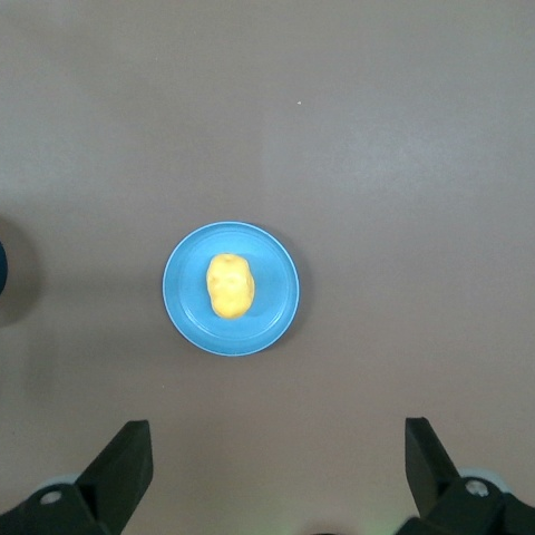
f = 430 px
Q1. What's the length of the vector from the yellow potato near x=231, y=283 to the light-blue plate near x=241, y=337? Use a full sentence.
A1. A string stretched from the yellow potato near x=231, y=283 to the light-blue plate near x=241, y=337 would measure 10.2cm.

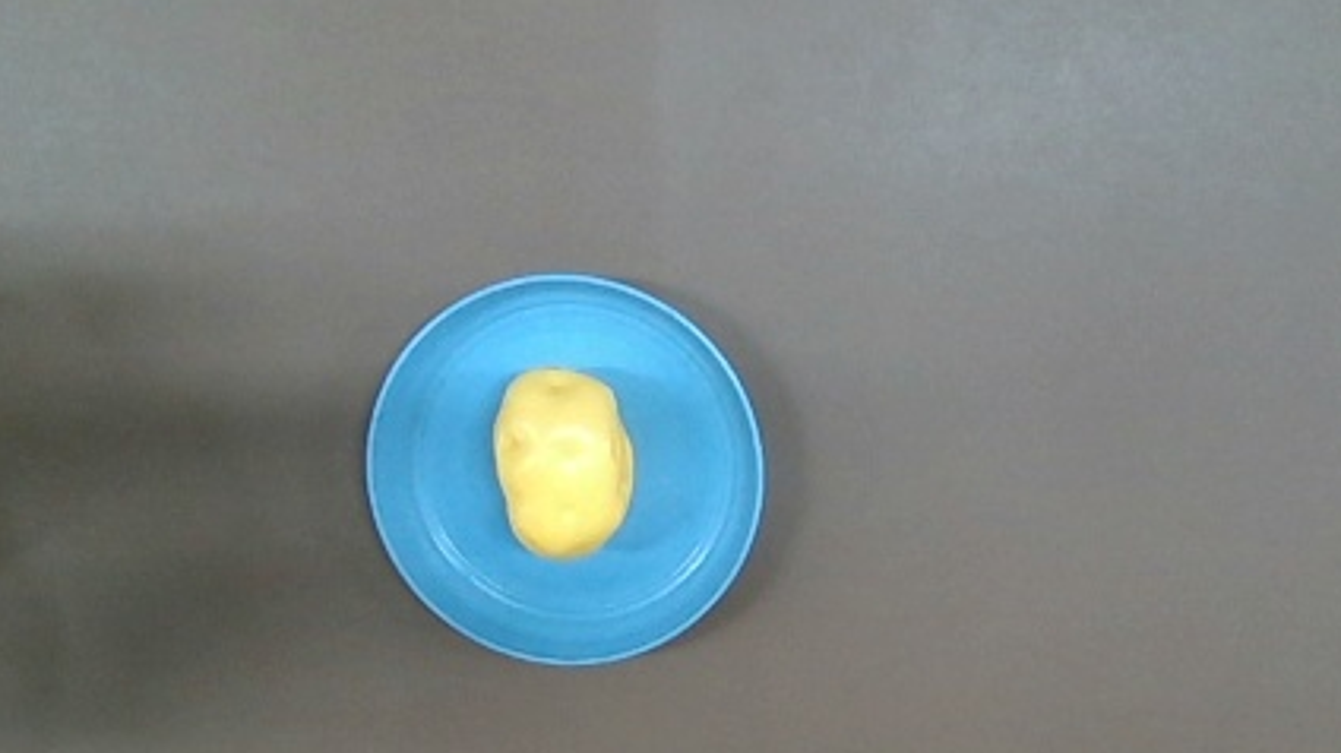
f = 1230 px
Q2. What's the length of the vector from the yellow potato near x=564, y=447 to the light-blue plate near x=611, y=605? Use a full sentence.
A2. A string stretched from the yellow potato near x=564, y=447 to the light-blue plate near x=611, y=605 would measure 10.5cm.

